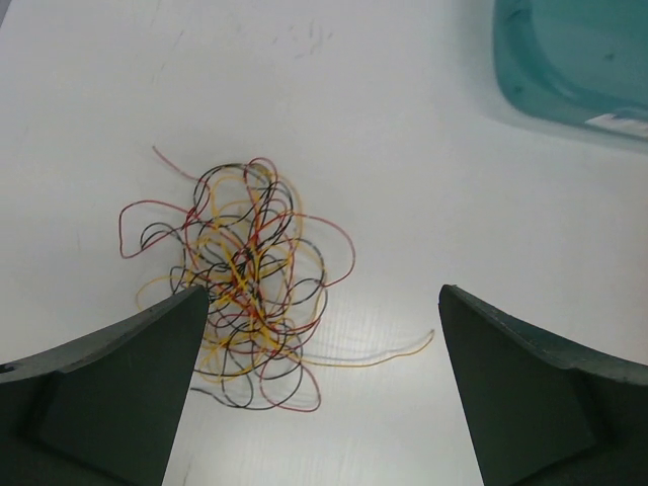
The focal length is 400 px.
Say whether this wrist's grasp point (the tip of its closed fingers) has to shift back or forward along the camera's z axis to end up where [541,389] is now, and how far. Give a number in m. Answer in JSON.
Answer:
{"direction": "back", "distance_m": 0.070}

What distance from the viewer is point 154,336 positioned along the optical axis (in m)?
0.10

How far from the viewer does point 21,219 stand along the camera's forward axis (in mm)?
327

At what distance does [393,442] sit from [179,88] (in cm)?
37.9

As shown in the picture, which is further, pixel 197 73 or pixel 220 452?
pixel 197 73

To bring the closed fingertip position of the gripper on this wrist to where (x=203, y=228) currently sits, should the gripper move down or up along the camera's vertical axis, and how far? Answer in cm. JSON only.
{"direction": "up", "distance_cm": 3.6}

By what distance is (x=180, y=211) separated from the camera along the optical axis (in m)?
0.35

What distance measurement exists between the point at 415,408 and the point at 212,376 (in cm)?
18.5

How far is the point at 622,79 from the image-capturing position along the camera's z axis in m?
0.46

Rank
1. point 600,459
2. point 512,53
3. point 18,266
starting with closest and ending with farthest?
1. point 600,459
2. point 18,266
3. point 512,53

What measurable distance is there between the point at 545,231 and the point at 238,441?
0.36 metres

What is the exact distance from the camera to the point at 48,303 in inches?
12.65

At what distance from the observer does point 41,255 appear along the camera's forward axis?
325mm

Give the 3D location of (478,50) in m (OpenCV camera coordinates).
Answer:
(0.166, -0.218, 0.432)

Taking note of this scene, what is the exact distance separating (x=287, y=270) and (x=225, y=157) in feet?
0.39

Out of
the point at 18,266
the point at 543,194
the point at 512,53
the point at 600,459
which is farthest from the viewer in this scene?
the point at 543,194

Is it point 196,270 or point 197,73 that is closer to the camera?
point 196,270

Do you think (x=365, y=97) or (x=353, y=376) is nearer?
(x=353, y=376)

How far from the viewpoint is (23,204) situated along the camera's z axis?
1.078 feet

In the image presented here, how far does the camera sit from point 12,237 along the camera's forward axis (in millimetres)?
324

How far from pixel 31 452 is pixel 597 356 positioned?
0.11 meters

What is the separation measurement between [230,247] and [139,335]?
261 millimetres

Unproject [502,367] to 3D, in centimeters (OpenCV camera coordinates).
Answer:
(4.3, 2.9, 9.7)

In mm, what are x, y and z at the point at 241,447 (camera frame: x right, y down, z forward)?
(-72, 167, 333)

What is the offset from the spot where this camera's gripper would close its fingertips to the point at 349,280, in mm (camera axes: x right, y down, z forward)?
(23, 12, 220)

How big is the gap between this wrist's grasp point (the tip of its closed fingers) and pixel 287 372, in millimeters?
219

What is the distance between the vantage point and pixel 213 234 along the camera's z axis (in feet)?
1.15
